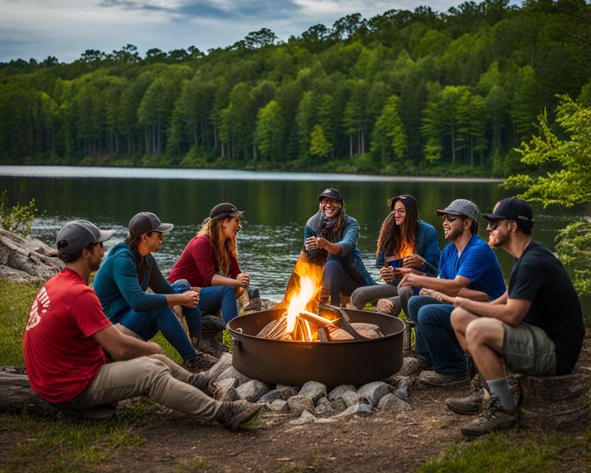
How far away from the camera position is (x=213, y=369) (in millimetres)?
7117

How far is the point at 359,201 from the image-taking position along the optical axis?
44.7 m

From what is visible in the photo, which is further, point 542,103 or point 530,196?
point 542,103

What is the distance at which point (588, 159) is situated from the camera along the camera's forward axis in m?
13.3

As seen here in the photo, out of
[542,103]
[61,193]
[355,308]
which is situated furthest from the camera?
[542,103]

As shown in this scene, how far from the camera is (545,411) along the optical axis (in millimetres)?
4684

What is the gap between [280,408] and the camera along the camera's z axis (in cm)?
592

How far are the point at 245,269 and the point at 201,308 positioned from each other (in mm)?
12374

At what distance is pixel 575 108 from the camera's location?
14867 millimetres

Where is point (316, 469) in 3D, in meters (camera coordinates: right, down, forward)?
(0.14, 1.56, 4.37)

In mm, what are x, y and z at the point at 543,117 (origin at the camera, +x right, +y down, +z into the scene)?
(6304, -3007, 16516)

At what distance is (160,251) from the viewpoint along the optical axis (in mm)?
24406

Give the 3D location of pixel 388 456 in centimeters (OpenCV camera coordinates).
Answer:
(65, 153, 452)

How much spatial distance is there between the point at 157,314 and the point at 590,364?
468 centimetres

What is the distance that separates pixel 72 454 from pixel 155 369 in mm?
830

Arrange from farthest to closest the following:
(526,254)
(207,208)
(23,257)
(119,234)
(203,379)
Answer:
(207,208) → (119,234) → (23,257) → (203,379) → (526,254)

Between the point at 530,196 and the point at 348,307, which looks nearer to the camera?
the point at 348,307

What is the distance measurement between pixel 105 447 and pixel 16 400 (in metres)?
1.04

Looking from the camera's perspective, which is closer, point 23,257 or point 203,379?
point 203,379

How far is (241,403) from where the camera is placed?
5203 mm

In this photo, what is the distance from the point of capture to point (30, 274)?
1257 centimetres

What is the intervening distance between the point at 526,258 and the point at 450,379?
230 cm

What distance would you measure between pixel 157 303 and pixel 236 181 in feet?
203
